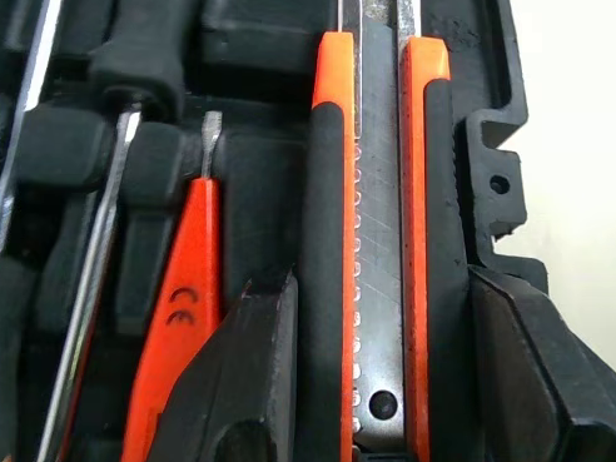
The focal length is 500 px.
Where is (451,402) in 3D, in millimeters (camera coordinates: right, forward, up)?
(26, 86, -31)

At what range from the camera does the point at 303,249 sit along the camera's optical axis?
0.097 m

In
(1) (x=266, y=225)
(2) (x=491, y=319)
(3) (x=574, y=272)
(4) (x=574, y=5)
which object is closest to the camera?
(2) (x=491, y=319)

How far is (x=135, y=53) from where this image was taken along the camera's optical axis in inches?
4.67

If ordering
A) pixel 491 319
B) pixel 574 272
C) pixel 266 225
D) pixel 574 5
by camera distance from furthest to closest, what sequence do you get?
1. pixel 574 5
2. pixel 574 272
3. pixel 266 225
4. pixel 491 319

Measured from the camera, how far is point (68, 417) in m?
0.094

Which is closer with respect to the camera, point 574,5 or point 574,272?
point 574,272

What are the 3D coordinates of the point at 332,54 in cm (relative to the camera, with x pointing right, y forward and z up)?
(0.6, 11.5, 4.0)

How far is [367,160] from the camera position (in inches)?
4.25

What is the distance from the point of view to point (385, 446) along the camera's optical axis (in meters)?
0.088

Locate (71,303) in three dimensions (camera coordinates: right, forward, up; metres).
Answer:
(-0.047, 0.101, -0.015)

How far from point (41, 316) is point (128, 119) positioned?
47 millimetres

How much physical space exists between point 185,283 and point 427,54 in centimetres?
7.6

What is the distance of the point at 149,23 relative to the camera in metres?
0.123

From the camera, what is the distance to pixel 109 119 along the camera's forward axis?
0.386ft

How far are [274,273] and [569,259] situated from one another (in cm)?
9.3

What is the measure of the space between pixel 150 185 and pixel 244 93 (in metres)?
0.034

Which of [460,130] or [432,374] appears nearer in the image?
[432,374]

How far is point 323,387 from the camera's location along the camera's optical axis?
0.284ft

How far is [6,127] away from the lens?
0.114 meters

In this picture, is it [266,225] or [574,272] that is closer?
[266,225]

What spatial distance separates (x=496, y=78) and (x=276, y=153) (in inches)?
2.33
